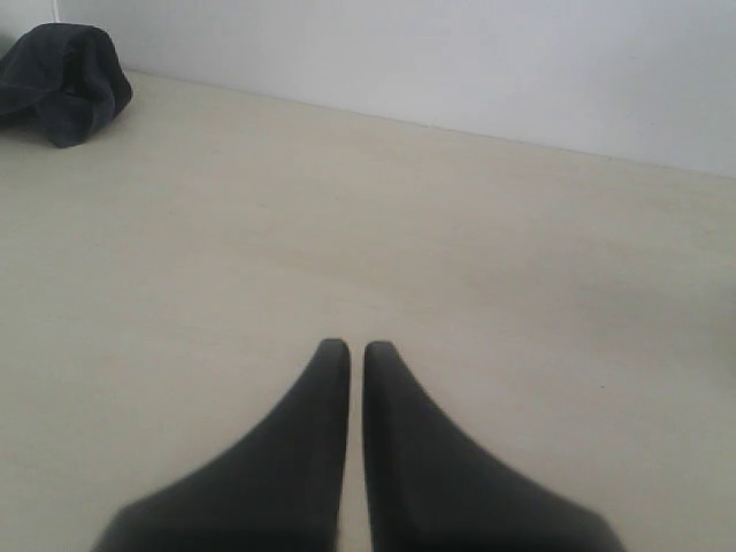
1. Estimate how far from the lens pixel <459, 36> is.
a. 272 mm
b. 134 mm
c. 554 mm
c
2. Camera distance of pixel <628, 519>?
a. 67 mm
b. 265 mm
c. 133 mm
b
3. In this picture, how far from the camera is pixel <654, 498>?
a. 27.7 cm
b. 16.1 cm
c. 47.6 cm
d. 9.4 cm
a
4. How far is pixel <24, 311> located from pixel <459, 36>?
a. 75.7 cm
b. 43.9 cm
b
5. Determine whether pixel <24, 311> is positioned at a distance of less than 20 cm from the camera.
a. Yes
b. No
b
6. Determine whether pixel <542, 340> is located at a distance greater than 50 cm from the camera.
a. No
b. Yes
a
